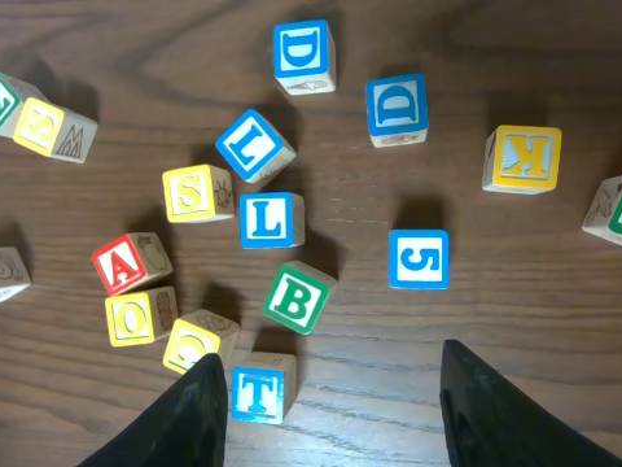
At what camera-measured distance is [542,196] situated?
0.751ft

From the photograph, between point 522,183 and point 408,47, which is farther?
point 408,47

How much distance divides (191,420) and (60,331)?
0.27m

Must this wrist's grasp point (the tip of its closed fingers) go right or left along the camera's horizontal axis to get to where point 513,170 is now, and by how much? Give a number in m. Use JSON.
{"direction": "right", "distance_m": 0.098}

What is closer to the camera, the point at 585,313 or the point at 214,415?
the point at 214,415

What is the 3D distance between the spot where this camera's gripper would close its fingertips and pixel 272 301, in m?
0.14

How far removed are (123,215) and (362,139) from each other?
0.546 ft

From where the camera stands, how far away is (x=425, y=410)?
243 millimetres

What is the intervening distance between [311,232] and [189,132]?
104 mm

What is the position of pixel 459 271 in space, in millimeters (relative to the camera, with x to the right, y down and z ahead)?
(85, 22, 239)

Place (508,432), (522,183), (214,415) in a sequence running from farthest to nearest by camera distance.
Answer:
(522,183) → (214,415) → (508,432)

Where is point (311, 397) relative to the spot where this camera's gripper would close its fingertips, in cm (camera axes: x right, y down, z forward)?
(-0.2, 6.6, 16.3)

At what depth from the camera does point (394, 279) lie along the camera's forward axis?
217 mm

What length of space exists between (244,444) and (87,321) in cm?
13.6

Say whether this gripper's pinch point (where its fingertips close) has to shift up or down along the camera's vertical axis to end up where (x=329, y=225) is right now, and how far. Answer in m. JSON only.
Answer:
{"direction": "up", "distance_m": 0.039}

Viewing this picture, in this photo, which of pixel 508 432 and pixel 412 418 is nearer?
pixel 508 432

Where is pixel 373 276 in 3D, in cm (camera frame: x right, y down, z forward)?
(3.7, 2.6, 24.9)

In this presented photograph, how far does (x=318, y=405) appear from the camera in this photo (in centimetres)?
25.7

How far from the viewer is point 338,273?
25.4cm

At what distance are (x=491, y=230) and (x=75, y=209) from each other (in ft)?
0.89

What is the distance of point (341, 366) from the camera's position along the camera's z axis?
25.4 cm

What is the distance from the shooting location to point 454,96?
239 mm

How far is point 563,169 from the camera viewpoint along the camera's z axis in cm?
22.7

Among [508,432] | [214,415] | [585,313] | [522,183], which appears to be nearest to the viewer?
[508,432]

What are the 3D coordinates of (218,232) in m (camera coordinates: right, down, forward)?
(-0.059, 0.000, 0.271)

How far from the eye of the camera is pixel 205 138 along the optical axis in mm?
272

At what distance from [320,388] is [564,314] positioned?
14.6 centimetres
